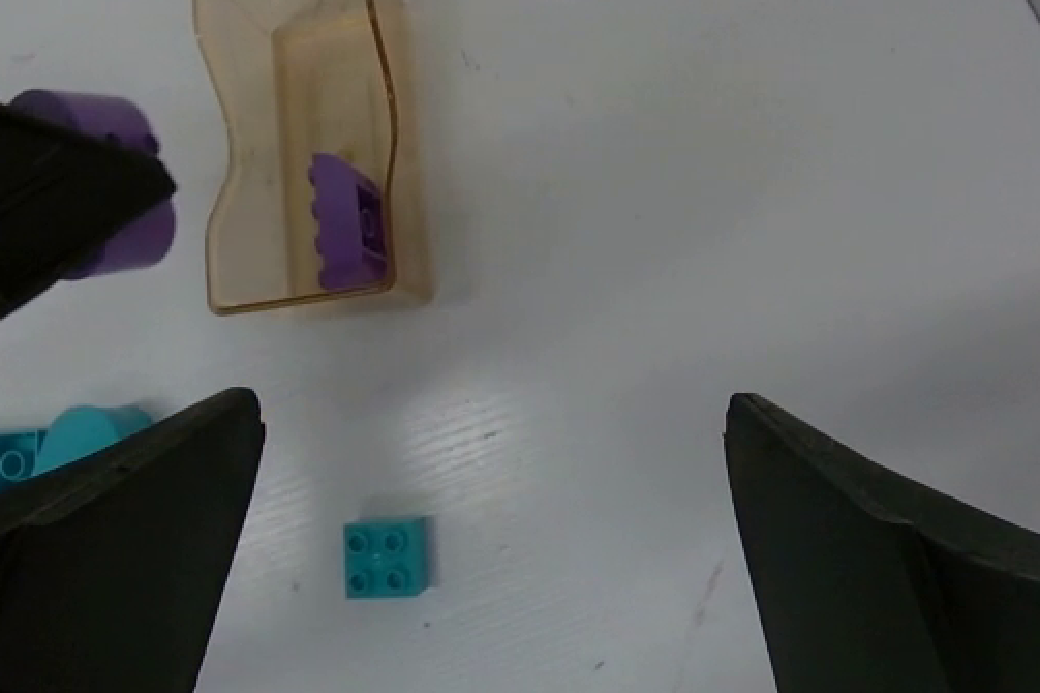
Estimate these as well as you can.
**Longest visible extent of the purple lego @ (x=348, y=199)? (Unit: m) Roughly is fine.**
0.06 m

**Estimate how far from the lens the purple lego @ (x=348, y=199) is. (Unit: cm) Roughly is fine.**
35 cm

